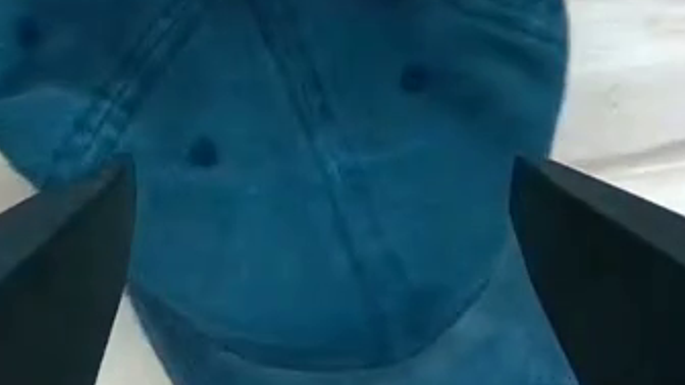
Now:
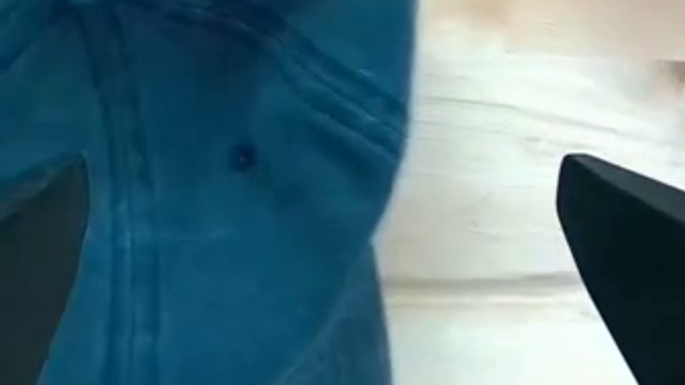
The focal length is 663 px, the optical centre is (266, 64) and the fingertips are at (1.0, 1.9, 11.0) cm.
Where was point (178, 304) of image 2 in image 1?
[392, 211]
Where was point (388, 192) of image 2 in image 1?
[563, 83]
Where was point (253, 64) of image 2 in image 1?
out of view
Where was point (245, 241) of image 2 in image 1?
[436, 150]
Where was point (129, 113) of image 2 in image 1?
[302, 60]
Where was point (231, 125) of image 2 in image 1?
[398, 53]
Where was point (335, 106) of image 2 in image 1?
[503, 18]
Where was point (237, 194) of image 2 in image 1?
[418, 111]
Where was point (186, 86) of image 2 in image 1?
[349, 27]
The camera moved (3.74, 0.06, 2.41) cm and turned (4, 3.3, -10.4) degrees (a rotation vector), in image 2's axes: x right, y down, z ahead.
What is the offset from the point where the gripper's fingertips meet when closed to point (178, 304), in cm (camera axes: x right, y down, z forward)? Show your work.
Match in image 1: (392, 211)
Lens distortion: small
Without the rotation = (392, 211) rotated by (-4, -3.3, 10.4) degrees = (322, 276)
Shift in x = 322 - 178 = 144 px
Pixels from centre = 322 - 266 = 56 px
Depth = (focal length · move right - pixels from centre · move ahead) / shift = (663 · 3.74 - 56 · 2.41) / 144 = (2479.62 - 134.96) / 144 = 2344.66 / 144 = 16.3 cm
Right of the camera = (x - centre x) · depth / focal length = (178 - 266) · 16.3 / 663 = -2.2 cm
Down from the camera = (y - centre y) · depth / focal length = (304 - 64) · 16.3 / 663 = 5.9 cm
From the fingertips = (right, down, depth) - fingertips = (-2.2, 5.9, 16.3) - (1.0, 1.9, 11.0) = (-3.2, 4.0, 5.3) cm
If I closed now, would that point be between the fingertips? no
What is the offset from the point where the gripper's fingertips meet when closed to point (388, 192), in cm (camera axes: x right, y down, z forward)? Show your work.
Match in image 1: (563, 83)
Lens distortion: small
Without the rotation = (563, 83) rotated by (-4, -3.3, 10.4) degrees = (508, 177)
Shift in x = 508 - 388 = 120 px
Pixels from centre = 508 - 266 = 242 px
Depth = (focal length · move right - pixels from centre · move ahead) / shift = (663 · 3.74 - 242 · 2.41) / 120 = (2479.62 - 583.22) / 120 = 1896.4 / 120 = 15.8 cm
Right of the camera = (x - centre x) · depth / focal length = (388 - 266) · 15.8 / 663 = 2.9 cm
Down from the camera = (y - centre y) · depth / focal length = (192 - 64) · 15.8 / 663 = 3.1 cm
From the fingertips = (right, down, depth) - fingertips = (2.9, 3.1, 15.8) - (1.0, 1.9, 11.0) = (1.9, 1.2, 4.8) cm
If I closed now, would that point be between the fingertips? no
